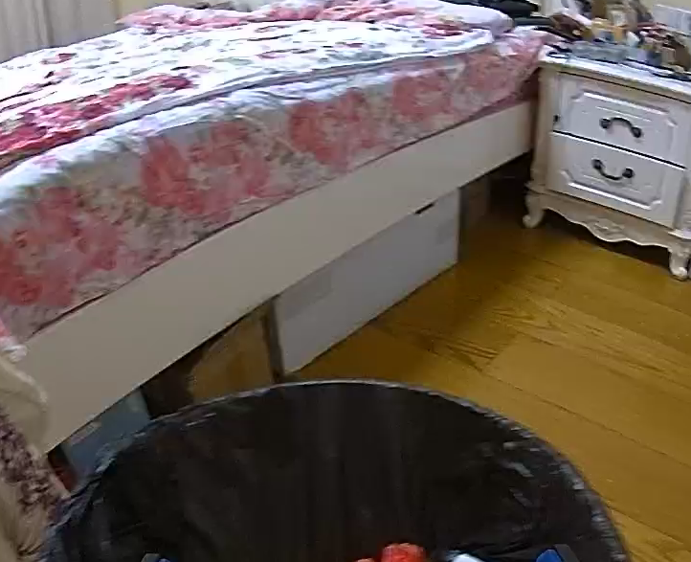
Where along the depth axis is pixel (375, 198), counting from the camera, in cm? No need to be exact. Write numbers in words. one hundred eighteen centimetres
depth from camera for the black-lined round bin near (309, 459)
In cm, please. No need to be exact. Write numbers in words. thirty-two centimetres
